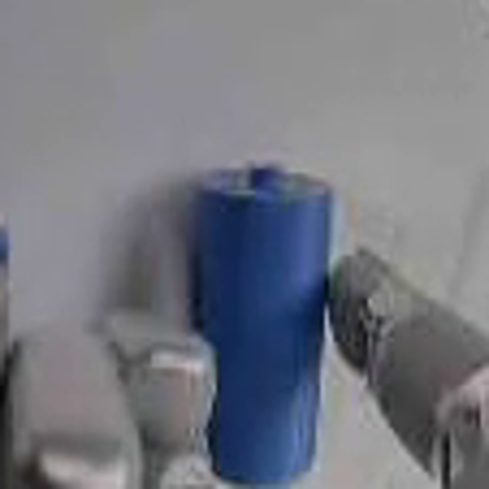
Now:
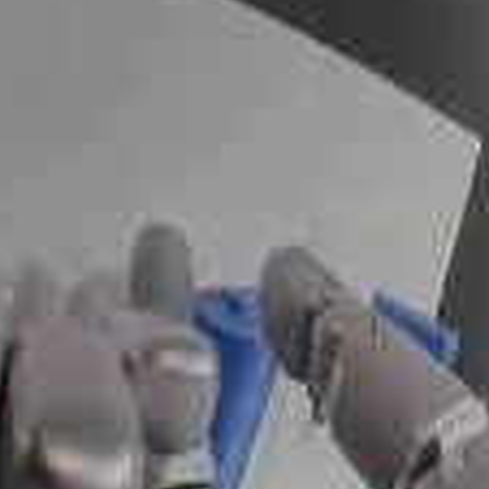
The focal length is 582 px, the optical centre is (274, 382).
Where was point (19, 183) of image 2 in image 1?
[226, 114]
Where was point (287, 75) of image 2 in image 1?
[454, 24]
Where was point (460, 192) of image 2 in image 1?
out of view
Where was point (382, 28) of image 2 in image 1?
out of view
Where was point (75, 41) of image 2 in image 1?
out of view
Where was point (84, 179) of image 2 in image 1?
[282, 113]
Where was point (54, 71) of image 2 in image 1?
[258, 11]
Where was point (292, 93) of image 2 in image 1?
[458, 41]
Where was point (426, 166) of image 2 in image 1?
out of view
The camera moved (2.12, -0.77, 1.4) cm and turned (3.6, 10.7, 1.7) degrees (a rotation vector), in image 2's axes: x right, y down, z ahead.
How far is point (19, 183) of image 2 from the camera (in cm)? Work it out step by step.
Same point in image 1: (226, 114)
Lens distortion: too large to triangulate
Estimated depth ≈ 13.2 cm
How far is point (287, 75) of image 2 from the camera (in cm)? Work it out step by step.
Same point in image 1: (454, 24)
Lens distortion: too large to triangulate
Estimated depth ≈ 19.4 cm
